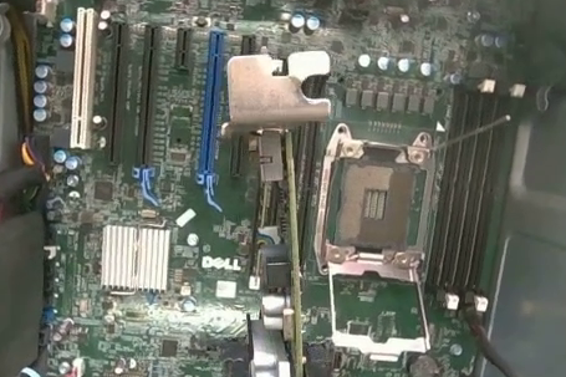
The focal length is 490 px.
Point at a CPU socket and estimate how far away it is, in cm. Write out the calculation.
Position in the image: (375, 198)
Endpoints: (367, 272), (381, 143)
Apparent span = √((381 - 367)² + (272 - 143)²) = 130 px
True span ≈ 8.7 cm
Depth = focal length × true span / apparent span = 490 × 8.7 / 130 = 32.8 cm
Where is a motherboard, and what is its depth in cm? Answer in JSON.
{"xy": [167, 217], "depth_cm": 32.9}
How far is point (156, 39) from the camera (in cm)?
31.1
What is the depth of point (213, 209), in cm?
32.9
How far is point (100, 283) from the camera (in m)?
0.332
